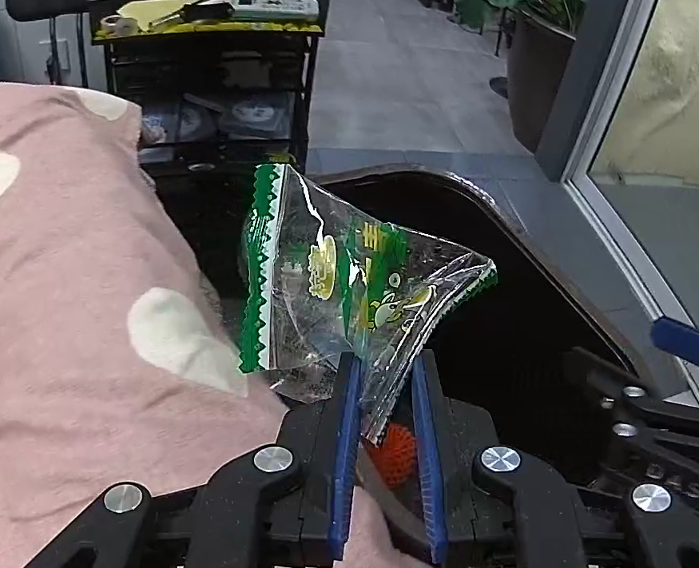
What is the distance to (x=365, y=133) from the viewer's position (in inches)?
77.05

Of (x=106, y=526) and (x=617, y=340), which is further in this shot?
(x=617, y=340)

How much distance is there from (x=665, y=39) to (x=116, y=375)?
1659 mm

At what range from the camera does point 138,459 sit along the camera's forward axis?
156mm

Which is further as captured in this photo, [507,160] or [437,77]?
[437,77]

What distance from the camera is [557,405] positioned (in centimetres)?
36.8

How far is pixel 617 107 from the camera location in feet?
4.382

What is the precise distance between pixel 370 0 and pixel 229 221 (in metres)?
3.424

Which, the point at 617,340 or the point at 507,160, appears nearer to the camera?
the point at 617,340

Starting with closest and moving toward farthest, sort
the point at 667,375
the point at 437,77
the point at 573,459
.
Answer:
the point at 573,459 → the point at 667,375 → the point at 437,77

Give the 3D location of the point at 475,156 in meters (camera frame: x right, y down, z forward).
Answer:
(0.452, -0.458, 1.685)

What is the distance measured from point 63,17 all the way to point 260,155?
63.1 centimetres

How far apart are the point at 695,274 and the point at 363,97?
1633mm

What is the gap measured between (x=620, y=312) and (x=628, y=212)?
0.414 metres

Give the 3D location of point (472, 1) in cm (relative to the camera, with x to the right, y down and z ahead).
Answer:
(50.0, -117.7, 176.1)

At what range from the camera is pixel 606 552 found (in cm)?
6.2

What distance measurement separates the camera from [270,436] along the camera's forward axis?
187 millimetres

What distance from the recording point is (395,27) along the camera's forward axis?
118.47 inches

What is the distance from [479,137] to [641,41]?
0.951 metres

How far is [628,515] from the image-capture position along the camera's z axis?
62mm

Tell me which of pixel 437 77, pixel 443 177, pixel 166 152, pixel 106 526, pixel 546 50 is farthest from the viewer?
pixel 437 77

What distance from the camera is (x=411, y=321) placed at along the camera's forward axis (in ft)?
0.414

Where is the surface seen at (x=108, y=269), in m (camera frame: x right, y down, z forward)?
(-0.121, -0.005, 0.225)
